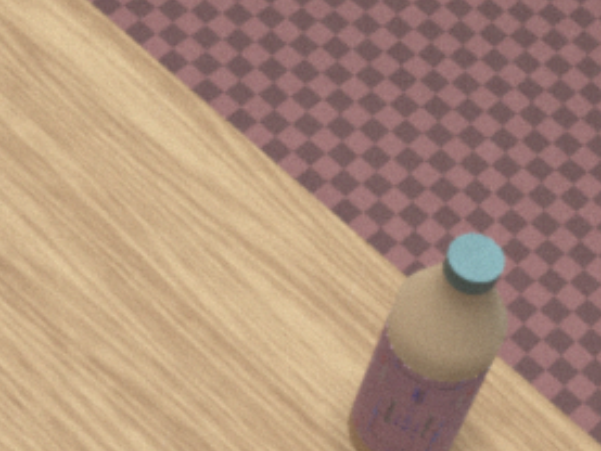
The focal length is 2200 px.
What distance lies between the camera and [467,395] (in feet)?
3.963

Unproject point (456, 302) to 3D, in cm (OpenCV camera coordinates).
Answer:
(8.2, 4.0, 115.1)

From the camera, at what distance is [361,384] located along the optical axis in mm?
1260

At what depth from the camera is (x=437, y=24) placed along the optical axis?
2.350 metres

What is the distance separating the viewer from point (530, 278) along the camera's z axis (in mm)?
2188

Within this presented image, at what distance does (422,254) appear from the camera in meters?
2.181

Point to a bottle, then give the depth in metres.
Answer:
[430, 361], 1.171 metres

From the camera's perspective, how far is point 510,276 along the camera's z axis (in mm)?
2185

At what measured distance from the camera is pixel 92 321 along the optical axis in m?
1.298

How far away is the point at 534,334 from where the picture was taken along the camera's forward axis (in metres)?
2.151

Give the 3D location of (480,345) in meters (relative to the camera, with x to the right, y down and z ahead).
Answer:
(0.096, 0.064, 1.169)
